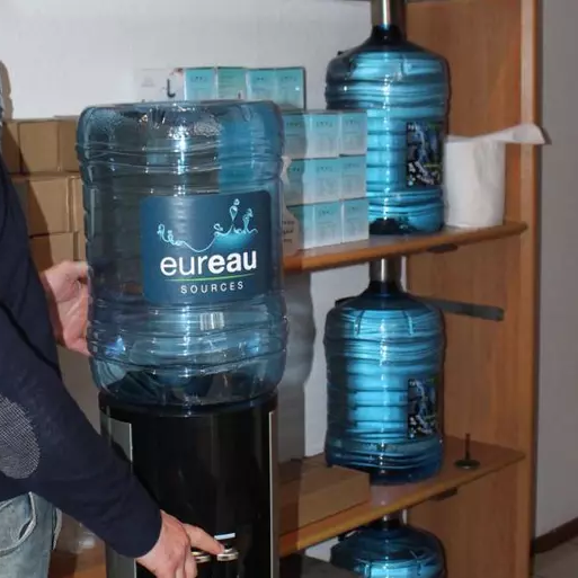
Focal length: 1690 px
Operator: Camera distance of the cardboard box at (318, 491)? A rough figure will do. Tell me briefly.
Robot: The cardboard box at (318, 491) sits about 3.6 meters away.
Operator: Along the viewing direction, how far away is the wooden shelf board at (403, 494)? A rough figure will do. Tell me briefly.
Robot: The wooden shelf board at (403, 494) sits about 3.7 meters away.
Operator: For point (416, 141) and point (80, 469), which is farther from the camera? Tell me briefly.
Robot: I'd go with point (416, 141).
